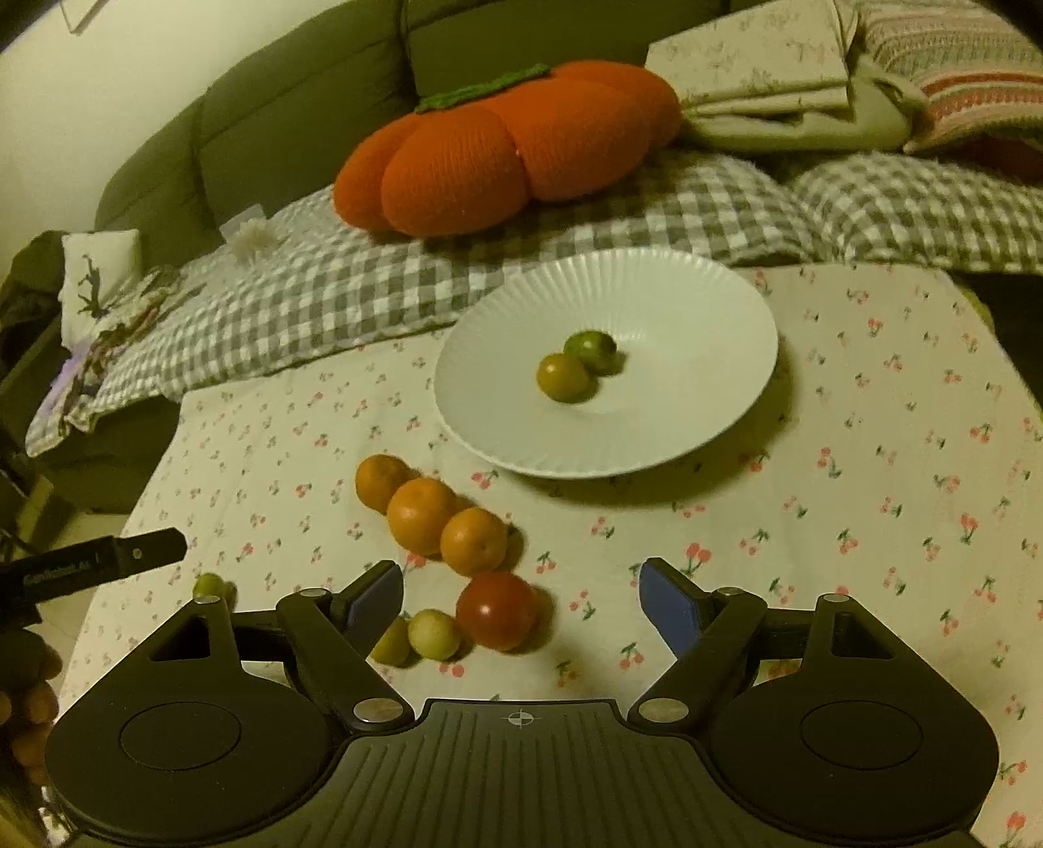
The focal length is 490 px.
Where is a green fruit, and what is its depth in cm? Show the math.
Position in the image: (592, 346)
Edges: (574, 334), (616, 366)
Size in pixels = sqrt((616 - 574)^2 + (366 - 334)^2) = 53 px
True size: about 3.4 cm
Distance from the camera = focal length * true size / size in pixels = 490 * 3.4 / 53 = 31.4 cm
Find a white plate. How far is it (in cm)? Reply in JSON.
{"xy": [697, 334], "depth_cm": 29.5}
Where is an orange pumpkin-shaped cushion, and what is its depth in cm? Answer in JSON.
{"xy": [559, 136], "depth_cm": 32.1}
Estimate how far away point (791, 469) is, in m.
0.230
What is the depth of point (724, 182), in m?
0.372
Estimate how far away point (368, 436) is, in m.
0.347
